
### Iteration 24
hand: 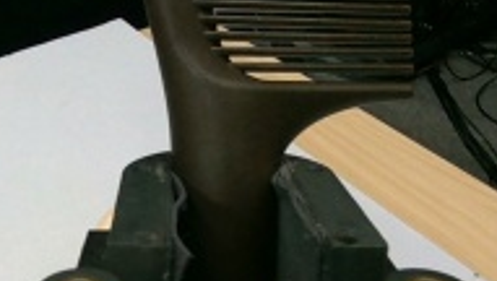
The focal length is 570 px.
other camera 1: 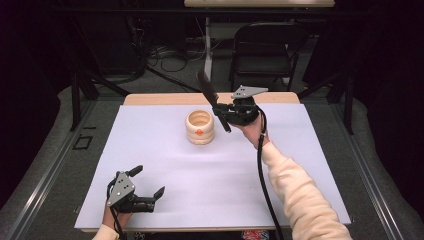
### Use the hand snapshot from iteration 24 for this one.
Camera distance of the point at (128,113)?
44.9 cm.


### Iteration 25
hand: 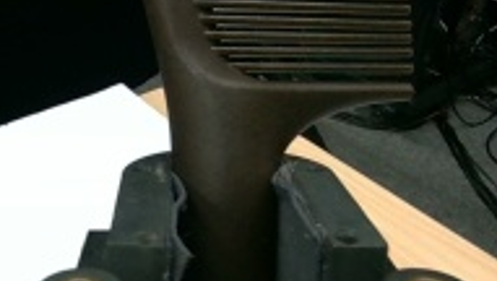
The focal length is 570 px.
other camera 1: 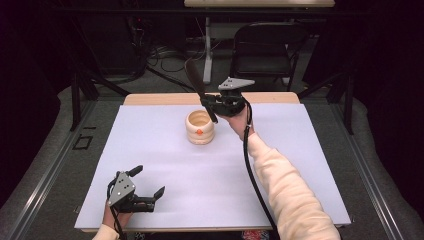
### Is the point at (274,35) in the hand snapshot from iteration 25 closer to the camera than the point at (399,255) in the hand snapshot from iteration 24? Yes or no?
Yes.

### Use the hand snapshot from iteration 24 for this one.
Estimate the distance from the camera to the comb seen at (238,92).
8.2 cm.


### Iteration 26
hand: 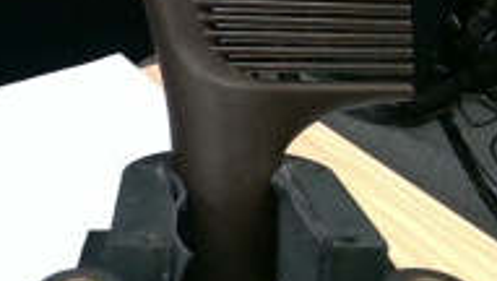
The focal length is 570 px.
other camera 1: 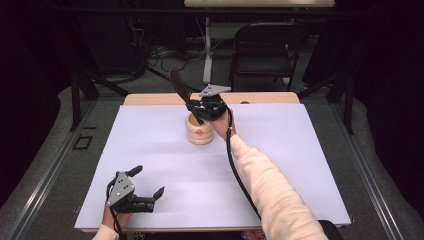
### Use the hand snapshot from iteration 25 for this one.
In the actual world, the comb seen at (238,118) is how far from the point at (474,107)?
186.5 cm.

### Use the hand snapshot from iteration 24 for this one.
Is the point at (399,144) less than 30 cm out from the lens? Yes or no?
No.

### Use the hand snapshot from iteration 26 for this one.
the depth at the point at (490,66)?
175.2 cm.

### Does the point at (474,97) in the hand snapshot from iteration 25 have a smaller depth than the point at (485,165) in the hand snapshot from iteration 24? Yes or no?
No.

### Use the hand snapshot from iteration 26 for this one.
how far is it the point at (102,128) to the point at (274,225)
31.8 cm.

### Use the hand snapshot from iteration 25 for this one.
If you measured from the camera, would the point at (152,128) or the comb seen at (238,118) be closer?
The comb seen at (238,118).

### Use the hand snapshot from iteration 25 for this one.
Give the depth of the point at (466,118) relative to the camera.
177.2 cm.

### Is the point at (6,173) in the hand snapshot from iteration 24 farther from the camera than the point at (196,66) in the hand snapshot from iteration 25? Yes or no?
Yes.

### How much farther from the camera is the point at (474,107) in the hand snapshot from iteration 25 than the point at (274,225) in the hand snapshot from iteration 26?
172.7 cm.

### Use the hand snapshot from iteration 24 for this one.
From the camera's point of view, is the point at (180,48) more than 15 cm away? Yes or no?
No.

